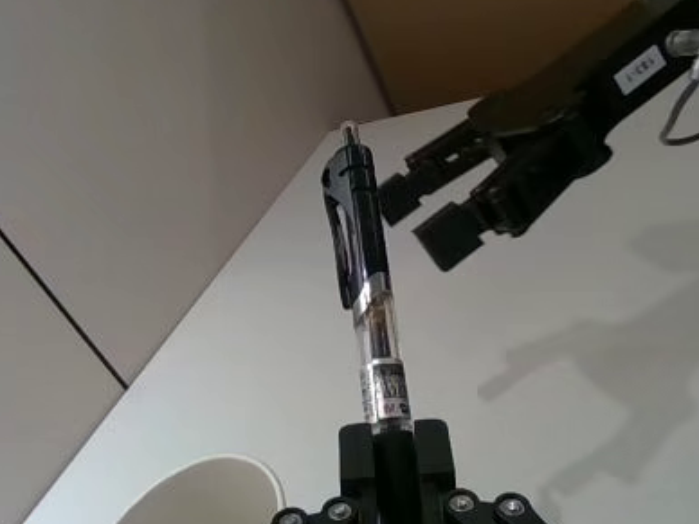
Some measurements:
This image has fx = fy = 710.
The held pen at pixel (364, 289) — depth in centimetres? Answer: 18.6 cm.
Which is further off, the spot at pixel (136, 469) or the cup at pixel (191, 505)? Answer: The spot at pixel (136, 469).
What depth does the camera see the spot at pixel (54, 357) at in centimetres? Answer: 56.6 cm.
How far would I have to move to get from the cup at pixel (191, 505) to the spot at pixel (197, 463) in a straight line in centimetres? Answer: 2.2 cm.
